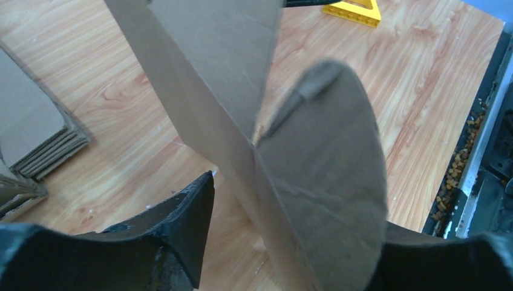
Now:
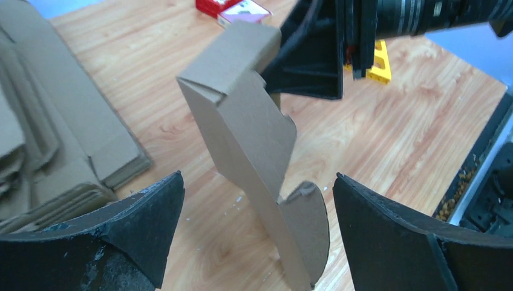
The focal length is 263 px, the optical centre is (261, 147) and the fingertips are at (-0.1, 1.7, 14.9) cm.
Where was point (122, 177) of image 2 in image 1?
[46, 161]
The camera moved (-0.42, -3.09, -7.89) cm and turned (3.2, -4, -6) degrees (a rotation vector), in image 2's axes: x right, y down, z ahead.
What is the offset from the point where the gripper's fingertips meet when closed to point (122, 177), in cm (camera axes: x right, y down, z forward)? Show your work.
In image 1: (46, 161)
Lens distortion: small
Corrected for the turn = (46, 161) rotated by (-3.2, 4, 6) degrees = (74, 154)
Parallax in x = 74 - 122 = -48 px
Pixels from centre = 74 - 261 = -187 px
Depth = (focal length * move right - pixels from centre * move ahead) / parallax = (263 * (-0.42) - (-187) * (-7.89)) / (-48) = (-110.46 - 1475.43) / (-48) = -1585.89 / (-48) = 33.0 cm
Right of the camera: about -17.6 cm
Down from the camera: about 3.8 cm
Offset = (right, down, depth) - fingertips = (-17.6, 3.8, 33.0) - (-0.1, 1.7, 14.9) = (-17.5, 2.1, 18.1) cm
If I closed now, would that point be between the fingertips? no
